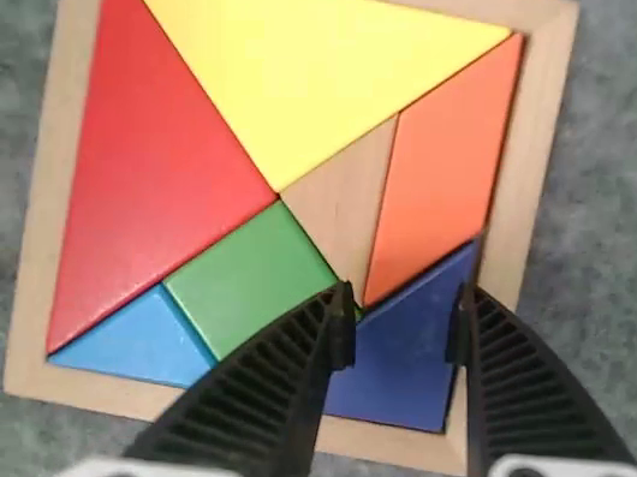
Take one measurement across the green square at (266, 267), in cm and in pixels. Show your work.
Actual size ~ 3.5 cm
Edge pixels: (189, 319), (308, 240)
Size in pixels = sqrt((308 - 189)**2 + (319 - 240)**2) = 143 px
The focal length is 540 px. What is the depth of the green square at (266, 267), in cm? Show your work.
Depth = focal length * actual size / size in pixels = 540 * 3.5 / 143 = 13.2 cm
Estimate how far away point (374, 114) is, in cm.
13.2
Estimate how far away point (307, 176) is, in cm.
13.2
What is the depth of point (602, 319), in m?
0.144
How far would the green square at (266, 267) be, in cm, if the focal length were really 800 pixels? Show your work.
Depth = focal length * actual size / size in pixels = 800 * 3.5 / 143 = 19.6 cm
